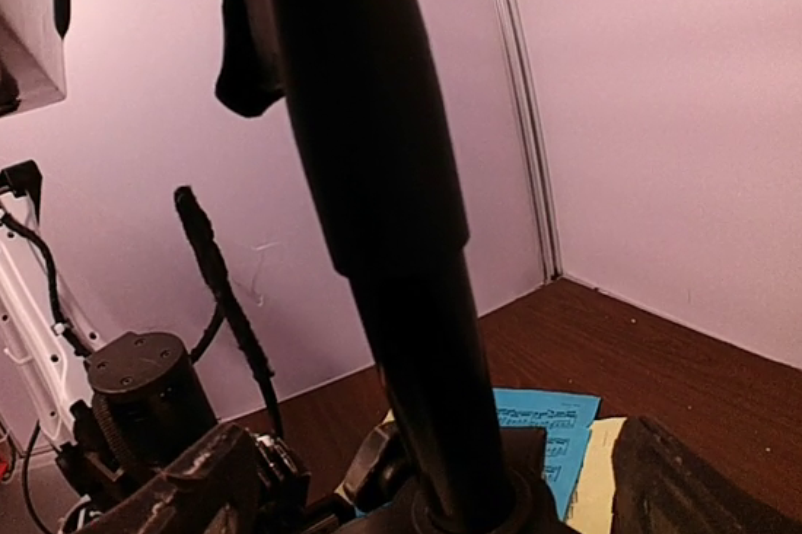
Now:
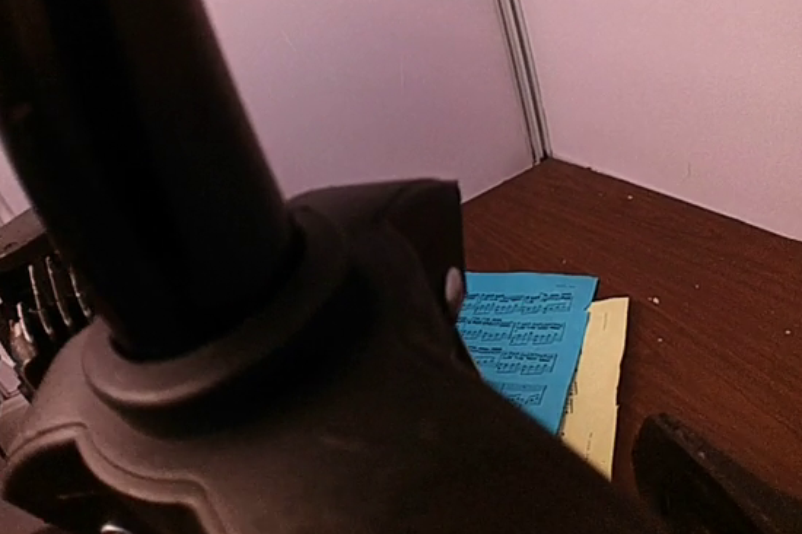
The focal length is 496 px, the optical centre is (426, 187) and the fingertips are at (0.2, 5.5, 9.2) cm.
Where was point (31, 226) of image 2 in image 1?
[141, 363]
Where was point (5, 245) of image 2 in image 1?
[119, 378]
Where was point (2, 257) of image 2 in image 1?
[122, 392]
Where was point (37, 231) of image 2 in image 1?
[153, 371]
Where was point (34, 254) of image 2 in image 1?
[151, 391]
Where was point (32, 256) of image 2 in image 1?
[150, 392]
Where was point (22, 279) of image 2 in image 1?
[137, 410]
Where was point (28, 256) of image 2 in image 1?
[146, 392]
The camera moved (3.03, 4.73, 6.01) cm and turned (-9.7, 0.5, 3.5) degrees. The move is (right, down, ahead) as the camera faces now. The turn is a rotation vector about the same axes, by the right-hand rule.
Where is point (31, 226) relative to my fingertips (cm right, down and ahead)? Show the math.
In image 1: (141, 363)
Lens distortion: too large to triangulate
Depth by eye ≈ 16.8 cm
Right of the camera ≈ -17.3 cm
Down from the camera ≈ 1.7 cm
Offset = (right, down, depth) - fingertips = (-17.3, 1.7, 16.8) - (0.2, 5.5, 9.2) = (-17.5, -3.8, 7.6) cm
Between the fingers? no
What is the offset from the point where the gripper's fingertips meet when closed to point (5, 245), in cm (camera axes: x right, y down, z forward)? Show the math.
In image 1: (119, 378)
Lens distortion: too large to triangulate
Depth by eye ≈ 15.7 cm
Right of the camera ≈ -18.0 cm
Down from the camera ≈ 2.5 cm
Offset = (right, down, depth) - fingertips = (-18.0, 2.5, 15.7) - (0.2, 5.5, 9.2) = (-18.2, -3.0, 6.5) cm
Between the fingers? no
